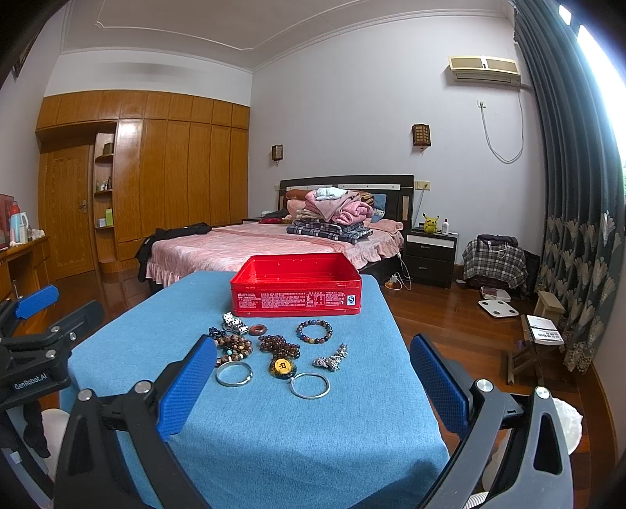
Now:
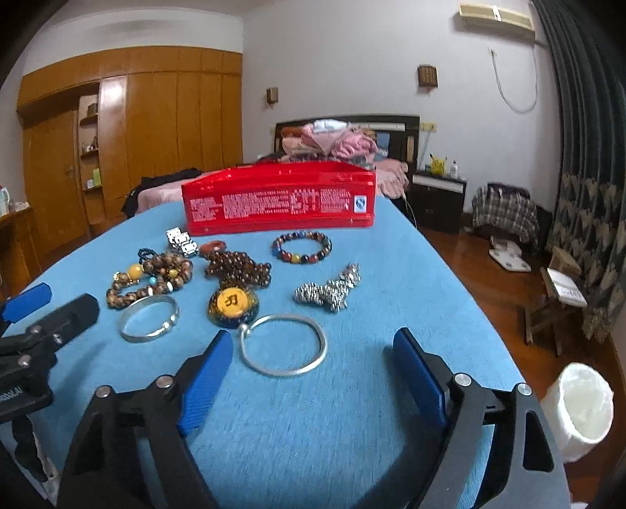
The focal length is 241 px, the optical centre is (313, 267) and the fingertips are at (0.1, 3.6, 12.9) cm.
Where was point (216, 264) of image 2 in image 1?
[267, 344]
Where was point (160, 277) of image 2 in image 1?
[234, 350]
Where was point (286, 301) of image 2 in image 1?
[308, 365]
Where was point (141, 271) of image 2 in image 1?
[216, 344]
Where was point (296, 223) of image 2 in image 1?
[309, 312]
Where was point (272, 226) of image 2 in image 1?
[293, 313]
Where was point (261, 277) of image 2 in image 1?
[295, 352]
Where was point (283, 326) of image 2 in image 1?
[309, 378]
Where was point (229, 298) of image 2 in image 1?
[281, 364]
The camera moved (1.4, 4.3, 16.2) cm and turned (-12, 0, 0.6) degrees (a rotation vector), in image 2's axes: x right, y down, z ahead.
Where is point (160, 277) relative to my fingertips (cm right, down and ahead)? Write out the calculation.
In image 1: (234, 350)
Lens distortion: too large to triangulate
Depth by eye ≈ 16.6 cm
Right of the camera ≈ -12.2 cm
Down from the camera ≈ 0.8 cm
From the fingertips = (right, down, depth) − fingertips = (-12.2, 0.8, 16.6) − (0.1, 3.6, 12.9) = (-12.3, -2.8, 3.7) cm
Between the fingers? no
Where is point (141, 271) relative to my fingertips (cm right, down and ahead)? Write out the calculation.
In image 1: (216, 344)
Lens distortion: too large to triangulate
Depth by eye ≈ 17.8 cm
Right of the camera ≈ -15.6 cm
Down from the camera ≈ 0.4 cm
From the fingertips = (right, down, depth) − fingertips = (-15.6, 0.4, 17.8) − (0.1, 3.6, 12.9) = (-15.7, -3.2, 4.9) cm
Between the fingers? no
